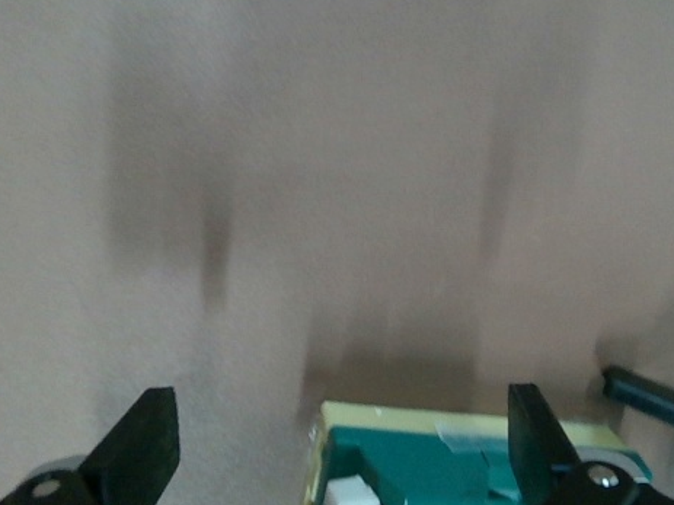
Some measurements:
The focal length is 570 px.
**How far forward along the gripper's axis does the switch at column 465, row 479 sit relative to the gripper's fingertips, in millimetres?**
~7 mm.

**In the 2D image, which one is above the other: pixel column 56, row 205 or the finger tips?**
Pixel column 56, row 205.

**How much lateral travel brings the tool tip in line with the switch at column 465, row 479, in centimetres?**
Right by 3.7 cm.

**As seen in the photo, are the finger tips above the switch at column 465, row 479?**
Yes.

